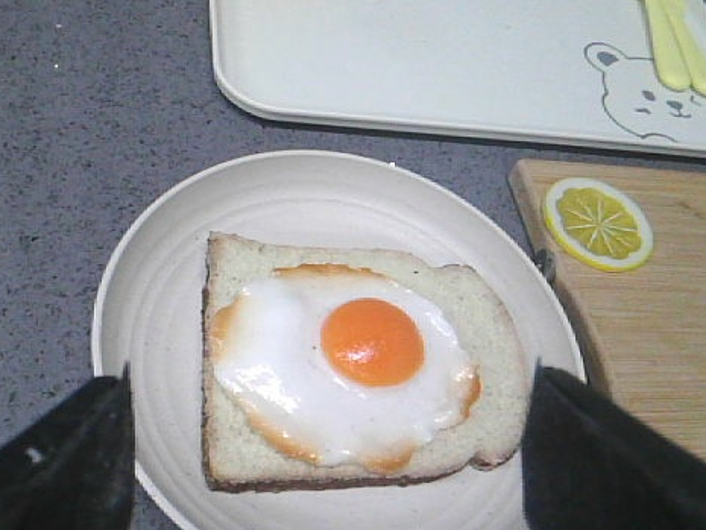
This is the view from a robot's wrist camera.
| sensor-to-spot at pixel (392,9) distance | 487 mm. |
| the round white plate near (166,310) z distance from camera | 306 mm. |
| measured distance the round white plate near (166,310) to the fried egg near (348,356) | 79 mm. |
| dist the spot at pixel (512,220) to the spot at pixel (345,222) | 97 mm. |
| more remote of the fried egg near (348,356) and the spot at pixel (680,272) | The spot at pixel (680,272). |
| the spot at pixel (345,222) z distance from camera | 361 mm. |
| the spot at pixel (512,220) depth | 400 mm. |
